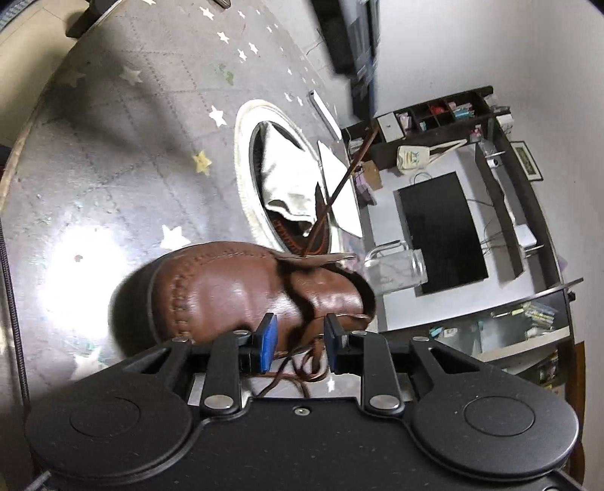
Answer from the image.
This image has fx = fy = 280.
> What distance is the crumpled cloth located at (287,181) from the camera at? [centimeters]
I'd say 36.1 centimeters.
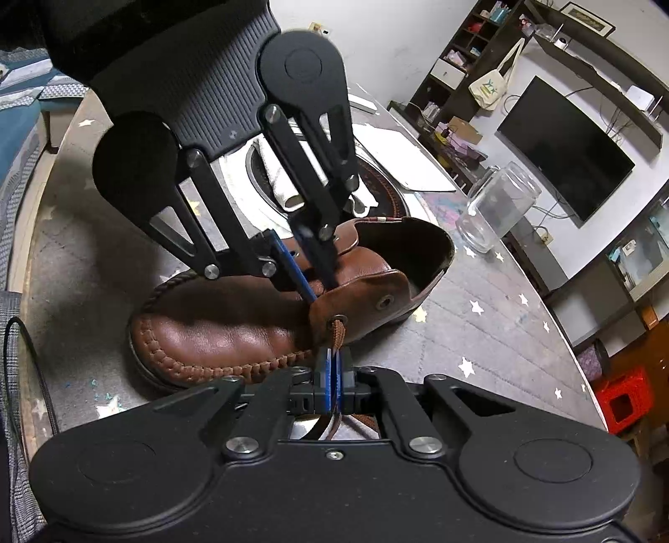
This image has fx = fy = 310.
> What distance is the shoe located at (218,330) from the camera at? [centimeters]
I'd say 17.2 centimeters.
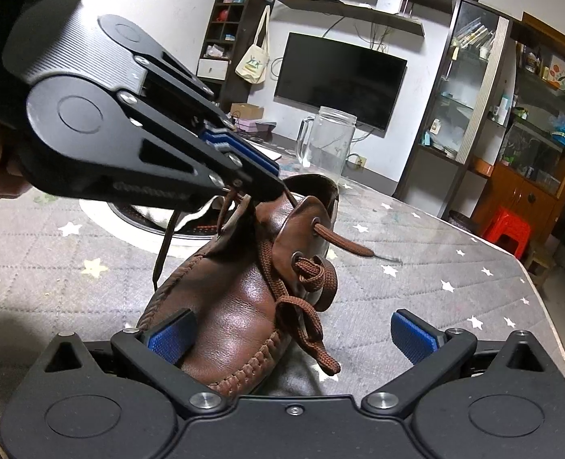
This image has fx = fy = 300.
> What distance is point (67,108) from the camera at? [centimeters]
I'd say 7.1 centimeters.
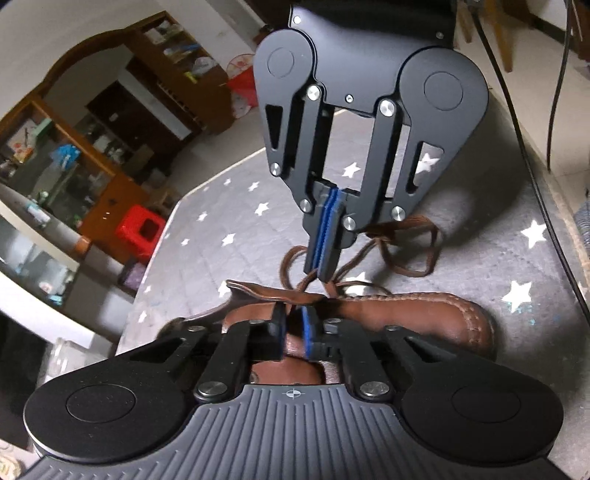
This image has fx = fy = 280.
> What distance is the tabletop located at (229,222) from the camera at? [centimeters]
I'd say 38.9 centimeters.
